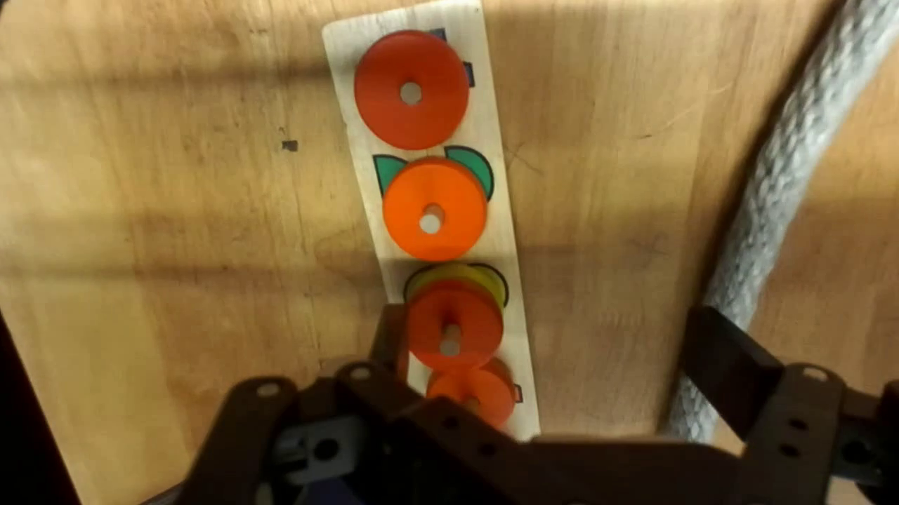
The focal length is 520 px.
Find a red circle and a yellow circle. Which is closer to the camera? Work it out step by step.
Red circle: at (389, 106), depth ≈ 16.3 cm
Yellow circle: at (494, 283), depth ≈ 19.4 cm
Comparison: 16.3 < 19.4
Closer: red circle
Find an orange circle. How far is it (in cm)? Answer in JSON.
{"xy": [407, 224], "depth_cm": 17.8}
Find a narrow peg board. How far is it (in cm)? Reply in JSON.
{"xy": [503, 235], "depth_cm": 19.7}
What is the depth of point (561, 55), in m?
0.18
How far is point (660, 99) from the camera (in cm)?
17.8
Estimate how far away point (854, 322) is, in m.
0.20
